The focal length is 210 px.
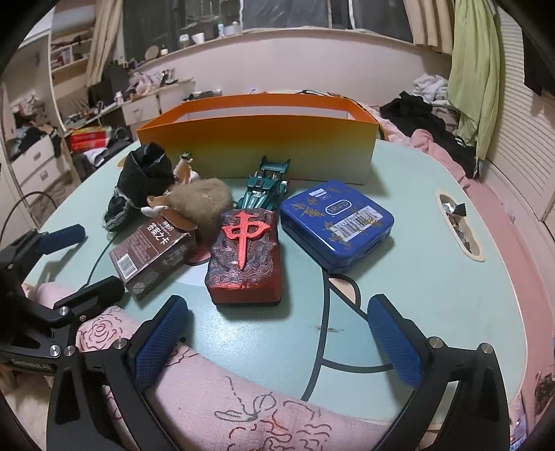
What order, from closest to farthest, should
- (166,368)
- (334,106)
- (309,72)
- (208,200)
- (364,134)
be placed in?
(166,368) < (208,200) < (364,134) < (334,106) < (309,72)

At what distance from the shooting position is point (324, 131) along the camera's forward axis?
0.163 metres

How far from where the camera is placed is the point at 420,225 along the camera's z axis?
162 mm

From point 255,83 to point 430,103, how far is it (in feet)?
3.754

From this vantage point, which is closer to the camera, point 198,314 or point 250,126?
point 198,314

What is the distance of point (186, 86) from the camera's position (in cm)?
119.8

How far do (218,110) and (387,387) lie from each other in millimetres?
346

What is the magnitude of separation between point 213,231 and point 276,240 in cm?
4.5

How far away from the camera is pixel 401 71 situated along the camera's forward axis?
86.2 cm

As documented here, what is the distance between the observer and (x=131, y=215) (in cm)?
15.8

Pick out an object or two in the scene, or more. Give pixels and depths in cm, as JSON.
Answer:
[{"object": "raised red character", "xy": [242, 246], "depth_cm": 11.0}, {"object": "tan fuzzy ball", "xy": [203, 200], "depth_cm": 13.9}, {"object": "pale mint-green lap table", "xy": [399, 277], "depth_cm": 12.7}, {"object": "teal toy car", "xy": [266, 187], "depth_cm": 15.7}, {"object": "barcode label", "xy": [337, 226], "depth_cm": 13.1}, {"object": "open orange cardboard box", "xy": [257, 145], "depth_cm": 18.1}]

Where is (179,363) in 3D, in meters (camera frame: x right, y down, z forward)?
(-0.044, 0.057, 0.076)

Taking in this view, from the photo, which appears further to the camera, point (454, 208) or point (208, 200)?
point (454, 208)

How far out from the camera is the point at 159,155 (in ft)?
0.489

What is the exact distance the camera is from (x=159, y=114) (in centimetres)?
108.1

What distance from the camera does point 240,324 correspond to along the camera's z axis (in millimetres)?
110

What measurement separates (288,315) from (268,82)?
4.983ft

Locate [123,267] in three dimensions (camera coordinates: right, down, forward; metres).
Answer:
(-0.097, 0.020, 0.109)
